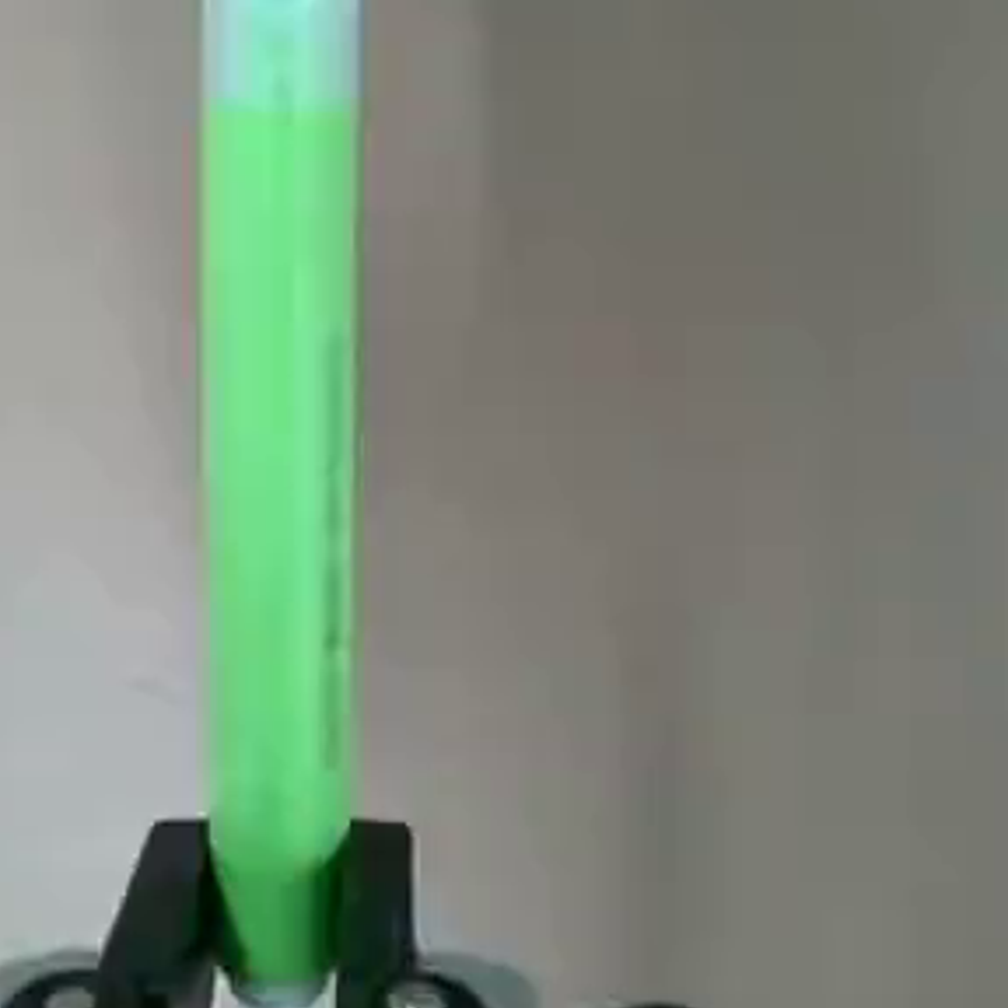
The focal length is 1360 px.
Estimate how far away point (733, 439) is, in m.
0.328
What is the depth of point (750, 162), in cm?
32.2
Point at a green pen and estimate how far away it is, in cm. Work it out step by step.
Position in the image: (278, 330)
Opposite edges: (197, 357), (358, 357)
Size in the image = 358 - 197 = 161 px
True size ~ 1.6 cm
Depth = focal length * true size / size in the image = 1360 * 1.6 / 161 = 13.5 cm
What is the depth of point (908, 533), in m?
0.329
